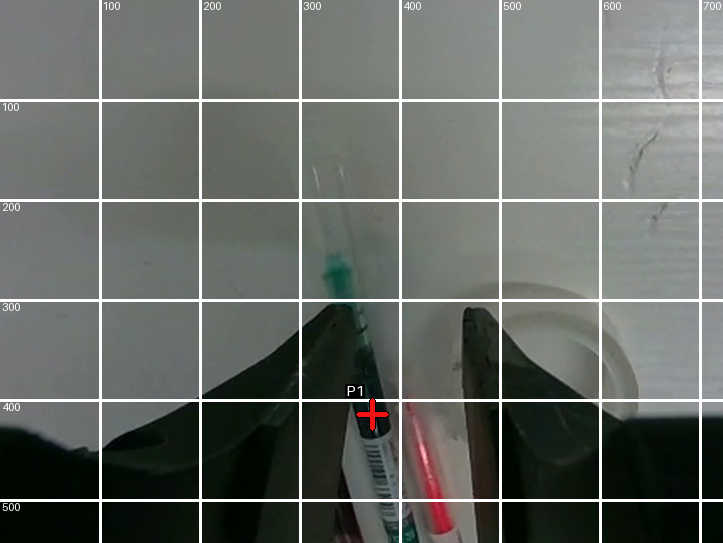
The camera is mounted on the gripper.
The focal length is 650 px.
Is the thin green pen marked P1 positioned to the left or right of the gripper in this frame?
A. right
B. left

B

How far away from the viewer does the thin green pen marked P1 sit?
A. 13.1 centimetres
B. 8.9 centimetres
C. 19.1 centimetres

C

